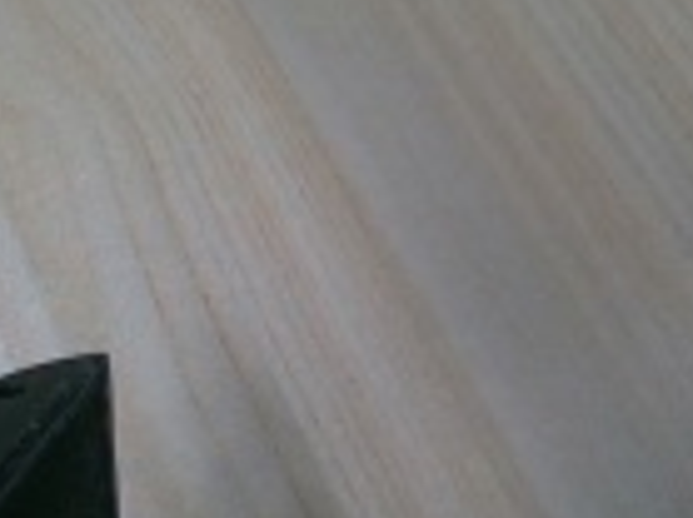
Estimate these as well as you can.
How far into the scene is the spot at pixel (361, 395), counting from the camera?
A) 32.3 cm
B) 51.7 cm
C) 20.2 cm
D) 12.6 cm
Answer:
D
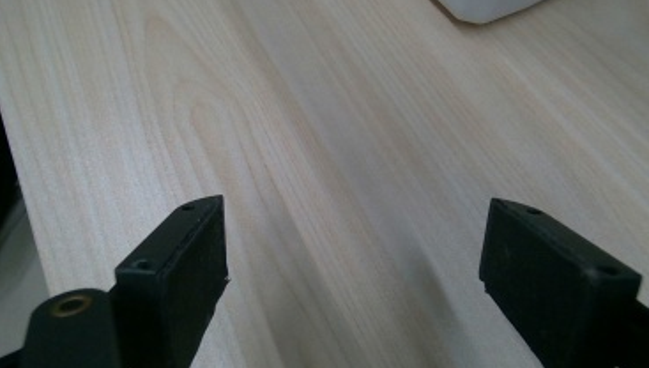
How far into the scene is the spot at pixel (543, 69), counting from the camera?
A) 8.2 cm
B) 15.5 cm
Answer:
B
